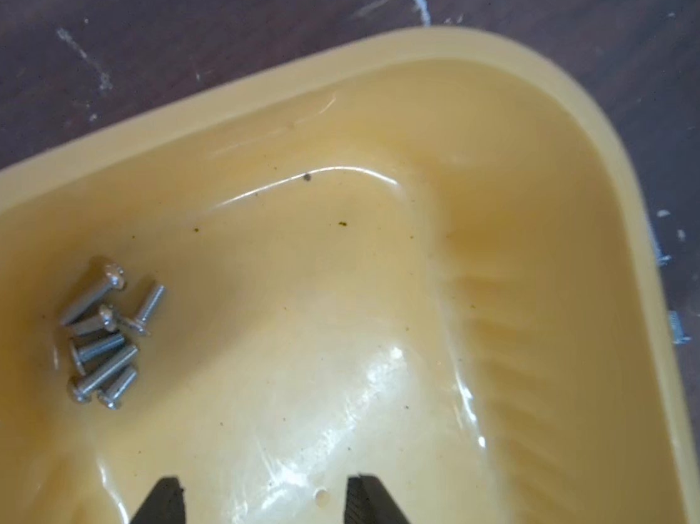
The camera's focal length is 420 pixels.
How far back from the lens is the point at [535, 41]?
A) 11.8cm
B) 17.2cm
B) 17.2cm
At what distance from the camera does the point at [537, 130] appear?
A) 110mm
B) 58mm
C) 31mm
A) 110mm
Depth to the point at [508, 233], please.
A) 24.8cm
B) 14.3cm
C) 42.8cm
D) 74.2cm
B) 14.3cm
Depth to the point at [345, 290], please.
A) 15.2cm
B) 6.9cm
A) 15.2cm
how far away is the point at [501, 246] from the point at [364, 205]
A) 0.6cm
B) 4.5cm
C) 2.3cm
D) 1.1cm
B) 4.5cm
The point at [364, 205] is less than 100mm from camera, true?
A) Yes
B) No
B) No
